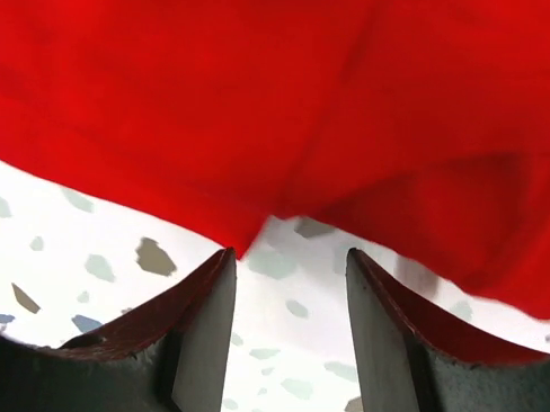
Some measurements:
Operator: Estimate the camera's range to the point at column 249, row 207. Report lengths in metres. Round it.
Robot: About 0.15 m.
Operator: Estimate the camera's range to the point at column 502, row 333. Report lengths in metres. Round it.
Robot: About 0.18 m.
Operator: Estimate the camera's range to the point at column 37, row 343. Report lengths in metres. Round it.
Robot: About 0.22 m.
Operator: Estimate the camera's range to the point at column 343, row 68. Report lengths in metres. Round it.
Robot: About 0.12 m.
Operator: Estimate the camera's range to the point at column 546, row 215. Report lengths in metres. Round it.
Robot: About 0.12 m.
